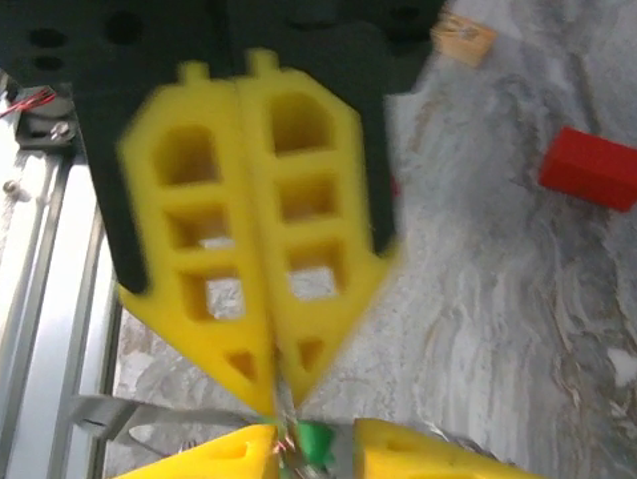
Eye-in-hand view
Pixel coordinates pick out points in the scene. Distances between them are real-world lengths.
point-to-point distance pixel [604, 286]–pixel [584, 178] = 7 cm
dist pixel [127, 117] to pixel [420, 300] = 25 cm
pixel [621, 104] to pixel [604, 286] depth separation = 7 cm
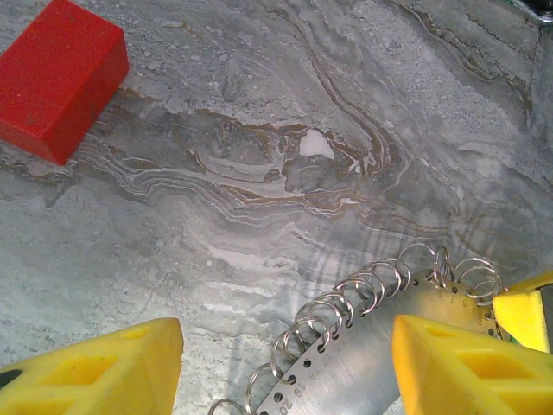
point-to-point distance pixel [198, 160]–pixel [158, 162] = 2 cm
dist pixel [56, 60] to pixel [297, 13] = 15 cm
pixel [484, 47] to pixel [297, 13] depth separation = 5 cm
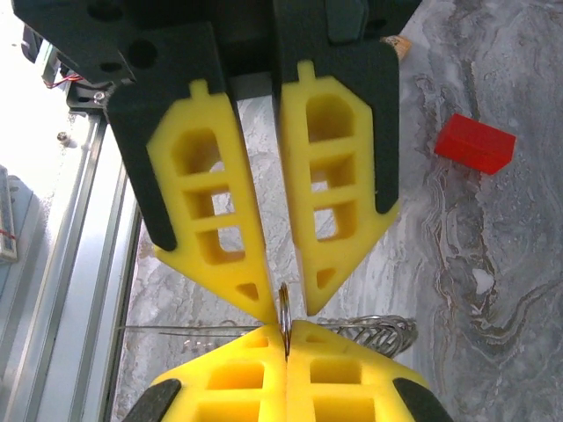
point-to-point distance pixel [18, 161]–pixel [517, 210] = 46 cm
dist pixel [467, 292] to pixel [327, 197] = 26 cm
